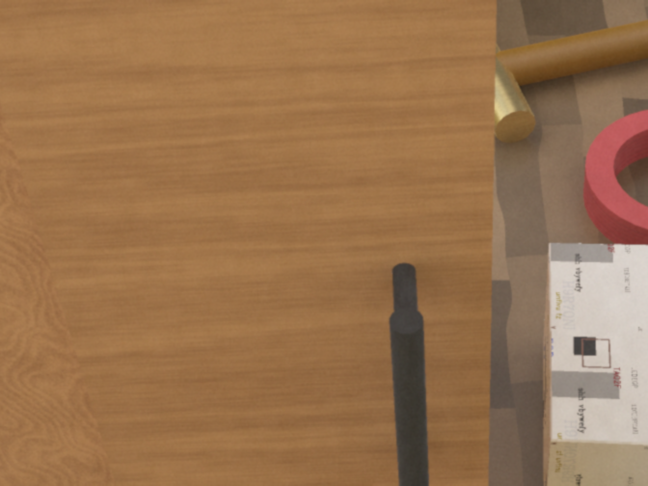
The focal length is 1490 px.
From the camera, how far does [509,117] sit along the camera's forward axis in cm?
93.7

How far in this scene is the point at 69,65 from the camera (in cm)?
42.9

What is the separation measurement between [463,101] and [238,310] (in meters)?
0.118

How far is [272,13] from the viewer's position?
41.6 centimetres

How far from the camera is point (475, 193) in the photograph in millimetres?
467

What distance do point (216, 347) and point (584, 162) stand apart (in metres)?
0.469

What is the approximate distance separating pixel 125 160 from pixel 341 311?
0.098 metres

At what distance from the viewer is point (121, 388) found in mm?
540

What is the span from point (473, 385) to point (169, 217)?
0.135 m

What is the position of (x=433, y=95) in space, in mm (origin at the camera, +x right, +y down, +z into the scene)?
(32, -43, 438)

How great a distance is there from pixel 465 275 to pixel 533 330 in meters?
0.361

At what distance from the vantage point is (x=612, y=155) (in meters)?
0.905

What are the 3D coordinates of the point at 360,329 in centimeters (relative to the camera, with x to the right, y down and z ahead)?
(1.2, 3.0, 51.5)

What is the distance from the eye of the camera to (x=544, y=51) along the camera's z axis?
974 millimetres

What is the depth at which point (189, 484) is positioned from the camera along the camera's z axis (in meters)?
0.584

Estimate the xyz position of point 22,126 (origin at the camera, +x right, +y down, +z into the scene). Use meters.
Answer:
(-0.091, -0.035, 0.447)

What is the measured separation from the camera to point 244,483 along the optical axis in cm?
58.4
